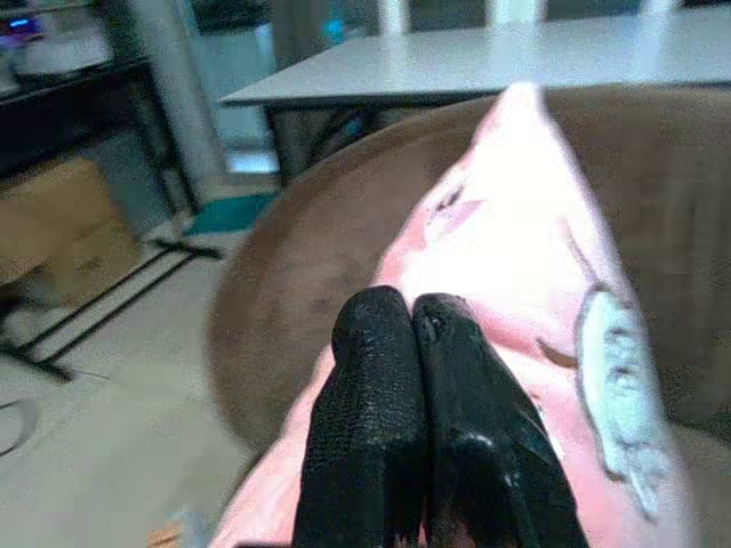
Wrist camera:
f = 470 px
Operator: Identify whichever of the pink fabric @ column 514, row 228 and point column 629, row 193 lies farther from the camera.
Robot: point column 629, row 193
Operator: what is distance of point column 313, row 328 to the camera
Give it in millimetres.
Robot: 565 millimetres
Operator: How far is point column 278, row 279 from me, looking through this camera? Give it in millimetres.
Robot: 555 millimetres
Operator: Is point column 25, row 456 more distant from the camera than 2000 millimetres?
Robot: no
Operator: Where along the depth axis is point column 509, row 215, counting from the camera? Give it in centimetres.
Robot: 17.5 centimetres
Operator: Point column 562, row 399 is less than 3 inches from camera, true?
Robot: no
